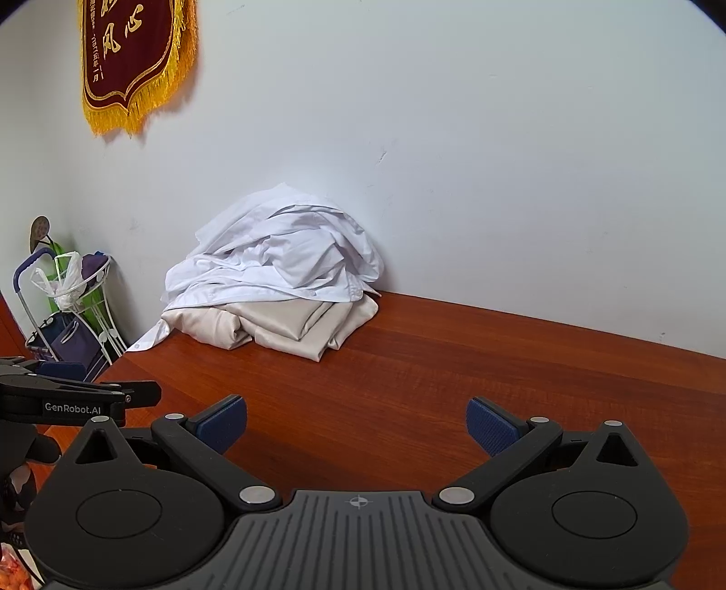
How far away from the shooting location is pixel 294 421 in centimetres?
50.5

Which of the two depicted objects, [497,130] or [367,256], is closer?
[497,130]

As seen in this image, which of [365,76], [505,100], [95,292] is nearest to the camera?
[505,100]

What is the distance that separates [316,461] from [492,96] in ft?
1.96

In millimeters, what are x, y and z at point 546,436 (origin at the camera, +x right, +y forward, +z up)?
(51, 81, -33)

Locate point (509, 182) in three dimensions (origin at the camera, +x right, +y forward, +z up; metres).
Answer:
(0.240, 0.494, 0.220)

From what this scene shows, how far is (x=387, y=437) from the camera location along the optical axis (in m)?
0.47

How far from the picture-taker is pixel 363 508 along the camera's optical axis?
0.185 ft

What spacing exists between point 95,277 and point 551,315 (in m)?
1.64

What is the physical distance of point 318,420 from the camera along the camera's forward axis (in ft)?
1.66

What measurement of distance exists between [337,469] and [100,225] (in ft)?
4.72

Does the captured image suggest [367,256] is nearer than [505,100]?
No

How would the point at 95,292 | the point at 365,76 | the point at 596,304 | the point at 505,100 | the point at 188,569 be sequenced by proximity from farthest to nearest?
the point at 95,292 → the point at 596,304 → the point at 365,76 → the point at 505,100 → the point at 188,569

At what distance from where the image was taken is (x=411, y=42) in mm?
405

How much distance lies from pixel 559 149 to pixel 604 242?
180mm

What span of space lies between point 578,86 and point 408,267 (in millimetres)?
474

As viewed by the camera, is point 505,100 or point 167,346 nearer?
point 505,100

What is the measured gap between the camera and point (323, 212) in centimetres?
61.8

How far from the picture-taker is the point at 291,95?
1.763ft

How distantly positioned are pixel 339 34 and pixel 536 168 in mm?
396

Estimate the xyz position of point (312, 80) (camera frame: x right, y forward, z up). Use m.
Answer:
(-0.089, 0.505, 0.426)

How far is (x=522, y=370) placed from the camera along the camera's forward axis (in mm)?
541

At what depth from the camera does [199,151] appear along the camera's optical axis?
2.306ft
